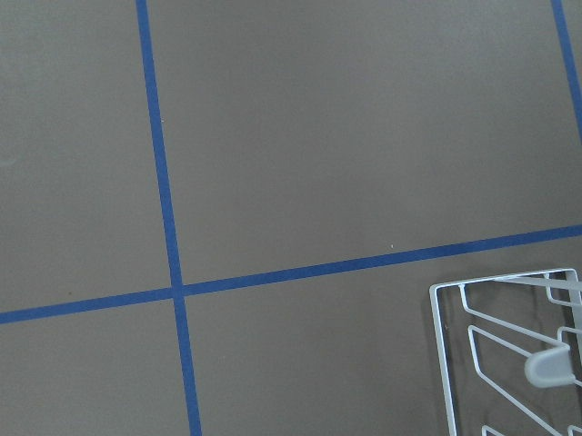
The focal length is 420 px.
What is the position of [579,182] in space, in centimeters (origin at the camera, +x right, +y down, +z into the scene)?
(27.4, -3.6, 39.9)

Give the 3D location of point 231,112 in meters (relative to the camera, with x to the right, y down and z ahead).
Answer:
(-0.057, -0.103, 0.405)

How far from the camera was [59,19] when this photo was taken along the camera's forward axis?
0.411m

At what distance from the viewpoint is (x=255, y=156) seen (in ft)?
1.317

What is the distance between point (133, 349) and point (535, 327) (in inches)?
14.56

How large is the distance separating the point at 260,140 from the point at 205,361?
0.213 meters

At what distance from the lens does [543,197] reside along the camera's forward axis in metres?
0.398

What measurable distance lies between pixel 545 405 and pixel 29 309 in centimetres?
48.0

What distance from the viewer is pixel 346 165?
0.401m

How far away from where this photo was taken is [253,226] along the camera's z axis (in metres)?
0.396

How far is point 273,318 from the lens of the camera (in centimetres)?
38.9

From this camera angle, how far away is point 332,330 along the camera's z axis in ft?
1.272

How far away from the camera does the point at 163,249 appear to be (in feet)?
1.293

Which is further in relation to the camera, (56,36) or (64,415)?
(56,36)

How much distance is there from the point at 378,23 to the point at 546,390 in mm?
378

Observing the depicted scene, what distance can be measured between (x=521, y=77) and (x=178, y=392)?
0.440m

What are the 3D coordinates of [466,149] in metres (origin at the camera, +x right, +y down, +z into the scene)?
(0.168, -0.067, 0.402)

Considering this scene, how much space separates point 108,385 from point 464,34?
0.474m

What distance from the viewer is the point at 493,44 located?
0.410 metres

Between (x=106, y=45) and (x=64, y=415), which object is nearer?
(x=64, y=415)
